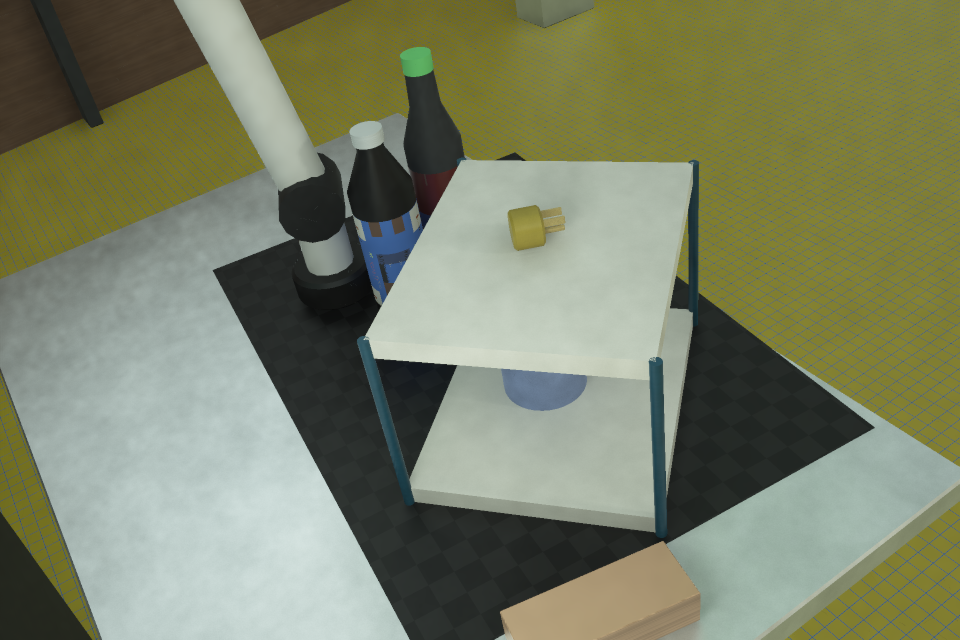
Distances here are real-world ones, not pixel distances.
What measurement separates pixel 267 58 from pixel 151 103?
2634 mm

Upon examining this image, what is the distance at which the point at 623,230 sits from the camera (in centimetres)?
71.2

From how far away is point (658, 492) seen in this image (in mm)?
667

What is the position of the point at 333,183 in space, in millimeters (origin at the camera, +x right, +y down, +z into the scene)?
(-145, -135, 917)

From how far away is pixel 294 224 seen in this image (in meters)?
0.915

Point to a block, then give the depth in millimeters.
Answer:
[611, 602], 626 millimeters

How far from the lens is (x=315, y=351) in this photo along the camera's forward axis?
3.057 feet

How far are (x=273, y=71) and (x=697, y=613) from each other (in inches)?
23.13

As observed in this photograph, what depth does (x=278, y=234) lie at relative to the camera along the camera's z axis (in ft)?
3.667

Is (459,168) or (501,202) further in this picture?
(459,168)

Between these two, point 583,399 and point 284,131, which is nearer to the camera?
point 583,399

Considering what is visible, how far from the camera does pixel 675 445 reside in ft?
2.518

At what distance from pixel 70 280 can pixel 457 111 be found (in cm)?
189.7

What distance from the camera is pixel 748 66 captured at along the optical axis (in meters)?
2.813

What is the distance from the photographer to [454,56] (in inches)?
125.51

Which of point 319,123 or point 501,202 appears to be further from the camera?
point 319,123

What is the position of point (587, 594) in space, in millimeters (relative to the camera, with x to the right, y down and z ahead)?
(73, 187, 633)

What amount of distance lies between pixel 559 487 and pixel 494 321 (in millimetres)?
162
